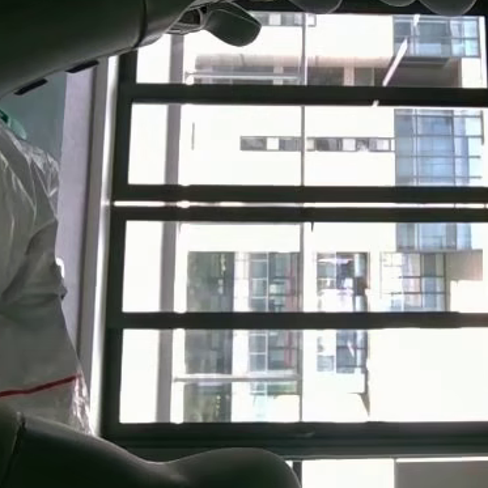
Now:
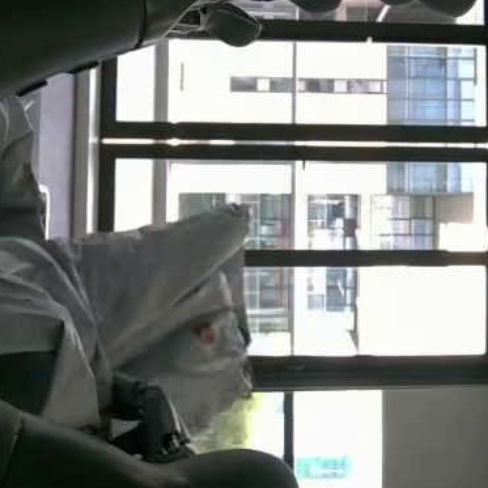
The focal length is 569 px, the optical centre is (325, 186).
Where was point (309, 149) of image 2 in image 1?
[317, 211]
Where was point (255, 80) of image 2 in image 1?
[265, 140]
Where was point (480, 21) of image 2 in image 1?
[484, 85]
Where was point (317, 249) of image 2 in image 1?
[326, 310]
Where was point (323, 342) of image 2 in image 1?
[333, 406]
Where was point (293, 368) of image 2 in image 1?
[302, 435]
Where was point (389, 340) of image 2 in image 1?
[401, 405]
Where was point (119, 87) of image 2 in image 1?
[132, 149]
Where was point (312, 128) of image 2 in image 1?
[320, 190]
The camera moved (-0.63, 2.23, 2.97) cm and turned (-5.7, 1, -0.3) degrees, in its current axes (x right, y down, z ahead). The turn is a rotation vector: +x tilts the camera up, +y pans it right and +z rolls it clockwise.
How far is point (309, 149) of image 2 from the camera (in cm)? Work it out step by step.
Same point in image 1: (317, 211)
Lens distortion: small
With the camera's turn undone = (317, 211) rotated by (5.7, -1, 0.3) degrees = (307, 154)
Shift in y = 154 - 149 = 5 px, too small to triangulate
Depth ≈ 306.6 cm
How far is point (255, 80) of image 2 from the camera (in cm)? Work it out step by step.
Same point in image 1: (265, 140)
Lens distortion: small
With the camera's turn undone = (265, 140) rotated by (5.7, -1, 0.3) degrees = (254, 82)
Shift in y = 82 - 80 = 2 px, too small to triangulate
Depth ≈ 309.5 cm
